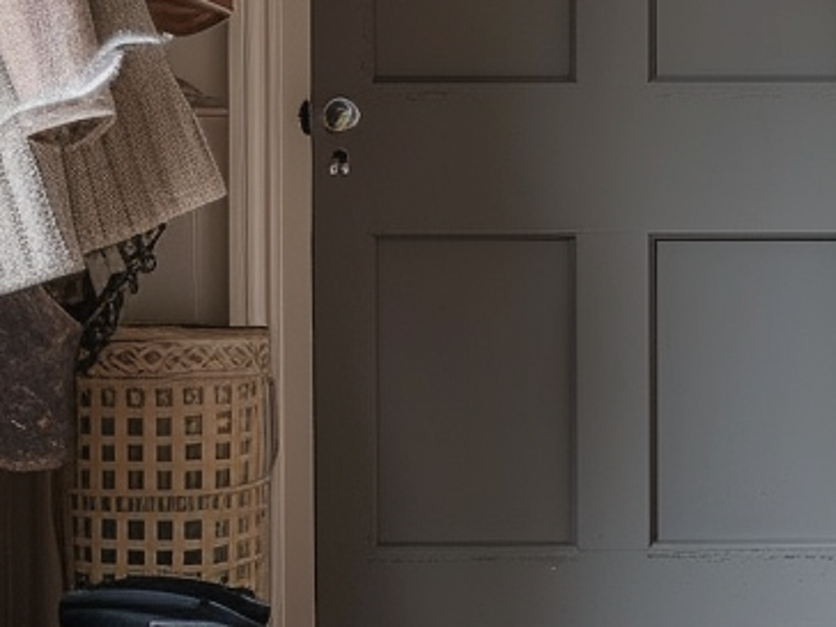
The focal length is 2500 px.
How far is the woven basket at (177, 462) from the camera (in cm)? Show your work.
Opposite edges: (160, 325), (160, 574)
Actual size ≈ 34.6 cm
Size in pixels = 574 - 325 = 249 px
Distance from the camera = focal length × actual size / size in pixels = 2500 × 34.6 / 249 = 347.4 cm
